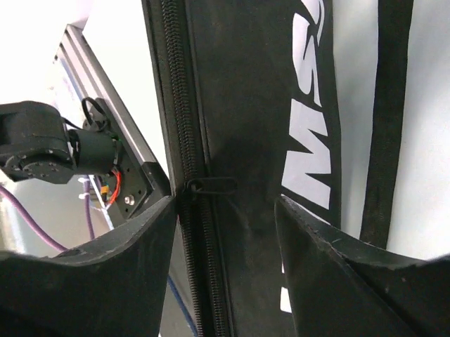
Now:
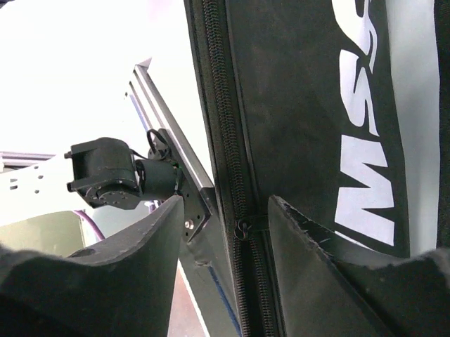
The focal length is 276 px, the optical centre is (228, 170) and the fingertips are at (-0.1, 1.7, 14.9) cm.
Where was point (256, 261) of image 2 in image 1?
[204, 226]
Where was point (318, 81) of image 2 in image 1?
[272, 42]
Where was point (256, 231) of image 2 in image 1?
[206, 194]
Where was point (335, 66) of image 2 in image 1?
[289, 27]
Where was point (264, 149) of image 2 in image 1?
[217, 109]
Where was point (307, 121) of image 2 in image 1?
[260, 82]
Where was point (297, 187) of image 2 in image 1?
[248, 148]
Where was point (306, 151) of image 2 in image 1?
[257, 111]
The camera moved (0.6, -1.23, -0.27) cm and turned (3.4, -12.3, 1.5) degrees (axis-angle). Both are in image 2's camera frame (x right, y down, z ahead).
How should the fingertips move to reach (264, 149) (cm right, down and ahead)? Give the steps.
Match in image 1: (217, 109)
Lens distortion: small
Corrected for the turn = (217, 109) rotated by (-3.4, 12.3, -1.5) degrees = (275, 125)
Shift in y = 125 - 149 = -24 px
Pixels from centre = 125 - 170 = -45 px
Depth = (focal length * move down - pixels from centre * move ahead) / shift = (276 * (-1.23) - (-45) * (-0.27)) / (-24) = (-339.48 - 12.15) / (-24) = -351.63 / (-24) = 14.7 cm
Right of the camera = (x - centre x) * depth / focal length = (264 - 228) * 14.7 / 276 = 1.9 cm
Down from the camera = (y - centre y) * depth / focal length = (149 - 170) * 14.7 / 276 = -1.1 cm
Offset = (right, down, depth) - fingertips = (1.9, -1.1, 14.7) - (-0.1, 1.7, 14.9) = (2.0, -2.8, -0.2) cm
If I closed now, would that point be between the fingertips? no
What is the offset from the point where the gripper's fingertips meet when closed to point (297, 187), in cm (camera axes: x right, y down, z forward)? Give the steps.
Match in image 1: (248, 148)
Lens distortion: small
Corrected for the turn = (248, 148) rotated by (-3.4, 12.3, -1.5) degrees = (309, 163)
Shift in y = 163 - 187 = -24 px
Pixels from centre = 163 - 170 = -7 px
Depth = (focal length * move down - pixels from centre * move ahead) / shift = (276 * (-1.23) - (-7) * (-0.27)) / (-24) = (-339.48 - 1.89) / (-24) = -341.37 / (-24) = 14.2 cm
Right of the camera = (x - centre x) * depth / focal length = (297 - 228) * 14.2 / 276 = 3.5 cm
Down from the camera = (y - centre y) * depth / focal length = (187 - 170) * 14.2 / 276 = 0.9 cm
Offset = (right, down, depth) - fingertips = (3.5, 0.9, 14.2) - (-0.1, 1.7, 14.9) = (3.6, -0.8, -0.7) cm
If I closed now, would that point be between the fingertips? maybe
